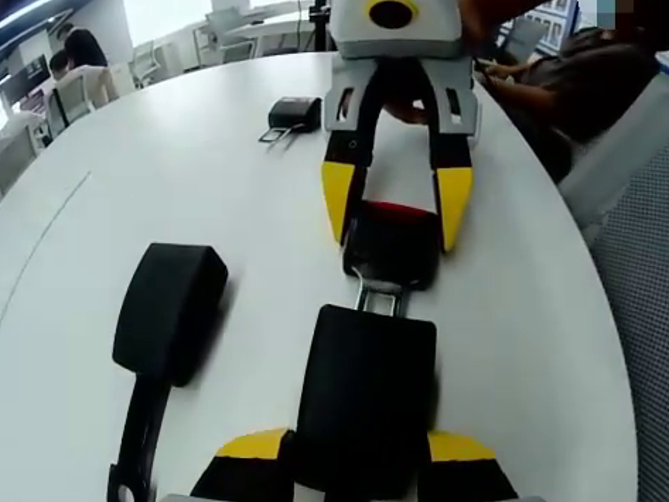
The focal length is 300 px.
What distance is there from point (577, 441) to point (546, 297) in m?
0.090

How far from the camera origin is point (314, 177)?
0.747ft

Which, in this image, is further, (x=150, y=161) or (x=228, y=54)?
(x=228, y=54)

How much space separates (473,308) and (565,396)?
0.074 metres

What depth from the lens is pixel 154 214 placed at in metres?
0.218

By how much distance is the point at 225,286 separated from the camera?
0.167 metres

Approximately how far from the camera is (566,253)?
0.170 m

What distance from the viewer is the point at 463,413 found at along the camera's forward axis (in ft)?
0.371

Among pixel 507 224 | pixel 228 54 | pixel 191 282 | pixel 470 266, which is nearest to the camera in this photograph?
pixel 191 282

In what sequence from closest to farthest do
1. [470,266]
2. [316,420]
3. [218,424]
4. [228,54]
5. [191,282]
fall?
[316,420] < [218,424] < [191,282] < [470,266] < [228,54]

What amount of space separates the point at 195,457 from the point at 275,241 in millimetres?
133

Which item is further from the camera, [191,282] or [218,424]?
[191,282]

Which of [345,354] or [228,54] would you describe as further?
[228,54]

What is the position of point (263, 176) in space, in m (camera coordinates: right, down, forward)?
(-0.057, -0.062, 0.234)

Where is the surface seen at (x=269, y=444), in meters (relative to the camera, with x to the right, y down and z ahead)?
(-0.023, 0.065, 0.084)

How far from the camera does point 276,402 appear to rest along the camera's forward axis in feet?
0.403

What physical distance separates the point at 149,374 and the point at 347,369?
0.097m

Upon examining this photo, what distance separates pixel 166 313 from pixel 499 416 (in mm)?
167

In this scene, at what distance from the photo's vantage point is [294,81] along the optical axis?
1.322 ft

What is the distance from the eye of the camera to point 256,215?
8.02 inches

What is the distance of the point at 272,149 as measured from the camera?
0.863 feet

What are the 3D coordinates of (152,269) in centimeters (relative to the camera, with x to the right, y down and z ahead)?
(-9.8, 0.7, 14.0)

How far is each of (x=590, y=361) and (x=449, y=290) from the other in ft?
0.335
